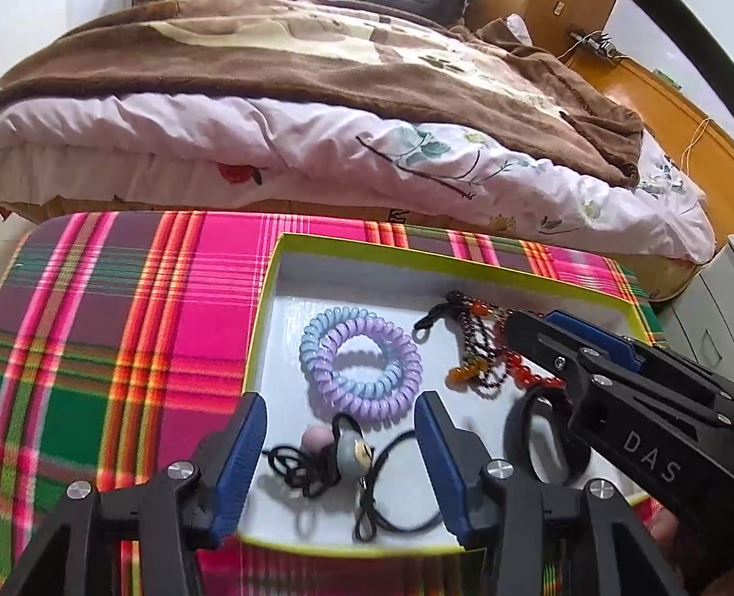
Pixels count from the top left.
Q1. Verify: the surface at (412, 409) has smaller depth from the camera than the surface at (624, 392). Write 1 for yes and 0 for no.
A1. 0

Q2. I need to know which of the surface at (71, 445) and the surface at (145, 324) is farther from the camera.
A2. surface at (145, 324)

Q3. Which is further off, the surface at (541, 89) or the lime-rimmed tray located at (283, 242)?
A3. surface at (541, 89)

Q4. At what distance from the camera does the surface at (94, 341) appear in inches?
A4. 6

Q5. What is the depth value of the surface at (147, 290) in inches?
A5. 7

Q6. what is distance between the surface at (624, 392) and the lime-rimmed tray located at (283, 242)
(in inches)
A6. 7

